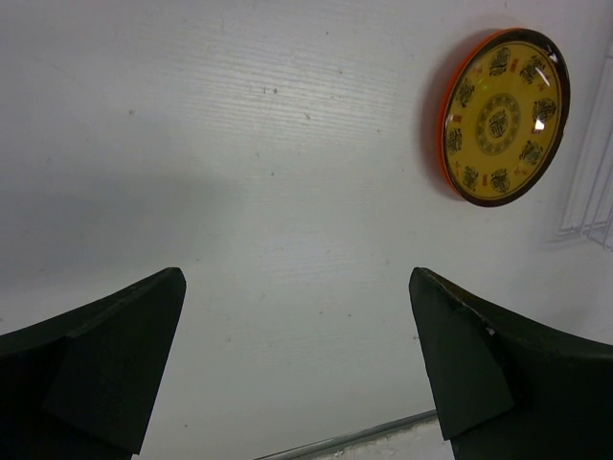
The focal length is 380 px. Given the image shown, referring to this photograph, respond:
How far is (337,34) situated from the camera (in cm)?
26.2

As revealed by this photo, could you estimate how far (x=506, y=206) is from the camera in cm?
39.0

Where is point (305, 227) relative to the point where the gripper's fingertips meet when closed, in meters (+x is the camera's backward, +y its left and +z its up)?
(-0.155, -0.003, 0.023)

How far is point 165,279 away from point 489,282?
38.8cm

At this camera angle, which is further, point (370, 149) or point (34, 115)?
point (370, 149)

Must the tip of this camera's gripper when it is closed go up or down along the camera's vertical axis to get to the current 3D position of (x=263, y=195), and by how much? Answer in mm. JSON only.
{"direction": "up", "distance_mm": 46}

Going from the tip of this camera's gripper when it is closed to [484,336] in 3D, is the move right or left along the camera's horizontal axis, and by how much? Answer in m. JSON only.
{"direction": "right", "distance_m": 0.047}

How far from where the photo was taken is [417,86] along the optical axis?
0.988ft

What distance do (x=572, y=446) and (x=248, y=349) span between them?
285 millimetres

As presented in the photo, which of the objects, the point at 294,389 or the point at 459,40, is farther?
the point at 294,389

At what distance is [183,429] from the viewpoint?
1.063ft

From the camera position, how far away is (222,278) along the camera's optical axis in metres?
0.290

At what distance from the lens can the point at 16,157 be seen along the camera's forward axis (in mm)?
213

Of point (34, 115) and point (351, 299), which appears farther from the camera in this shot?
point (351, 299)

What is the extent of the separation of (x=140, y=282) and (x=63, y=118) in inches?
5.97

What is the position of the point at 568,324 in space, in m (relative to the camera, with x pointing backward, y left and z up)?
(-0.523, -0.367, -0.126)

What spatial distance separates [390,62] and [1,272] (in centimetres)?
30.2

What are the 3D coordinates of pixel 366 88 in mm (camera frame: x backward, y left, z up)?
(-285, -44, 112)

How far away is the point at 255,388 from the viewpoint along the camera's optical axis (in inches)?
13.38

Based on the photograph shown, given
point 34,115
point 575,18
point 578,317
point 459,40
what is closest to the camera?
point 34,115

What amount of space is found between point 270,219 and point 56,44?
0.167m

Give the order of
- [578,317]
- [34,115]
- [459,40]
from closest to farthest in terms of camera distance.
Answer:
[34,115] → [459,40] → [578,317]

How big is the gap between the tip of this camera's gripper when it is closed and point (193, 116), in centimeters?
15.0

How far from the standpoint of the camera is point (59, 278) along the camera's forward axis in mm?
244

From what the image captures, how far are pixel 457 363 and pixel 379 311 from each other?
0.271 m

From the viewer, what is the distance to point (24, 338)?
79mm

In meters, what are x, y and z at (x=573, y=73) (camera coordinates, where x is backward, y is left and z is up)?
(-0.364, -0.260, 0.159)
